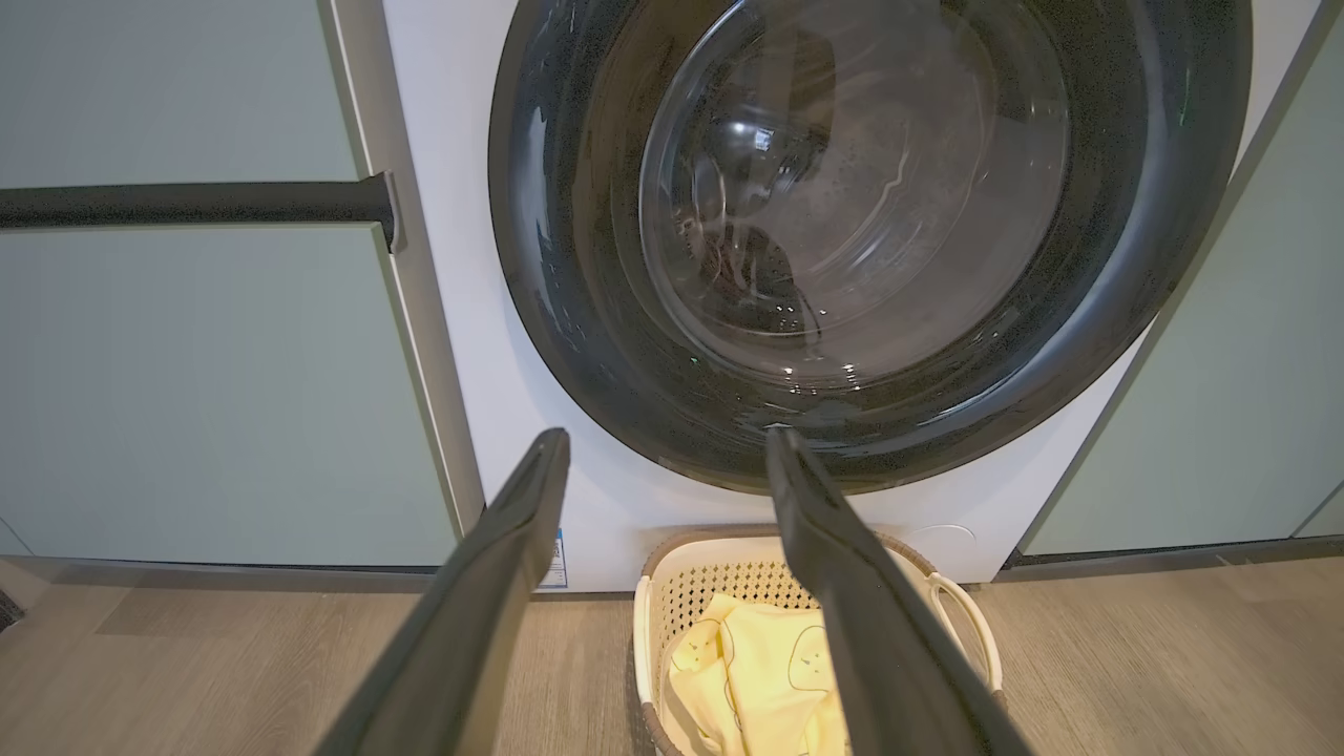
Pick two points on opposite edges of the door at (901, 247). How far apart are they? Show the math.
Real size ~ 47.4 cm
Endpoints: (497, 247), (1197, 247)
Size in the image = 1197 - 497 = 700 px
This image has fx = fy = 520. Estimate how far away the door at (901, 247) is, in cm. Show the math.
Distance from the camera = focal length * real size / size in the image = 520 * 47.4 / 700 = 35.2 cm
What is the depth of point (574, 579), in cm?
59.1
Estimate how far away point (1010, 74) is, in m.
0.316
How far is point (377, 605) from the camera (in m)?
0.625
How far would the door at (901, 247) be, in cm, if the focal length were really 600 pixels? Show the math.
Distance from the camera = focal length * real size / size in the image = 600 * 47.4 / 700 = 40.6 cm
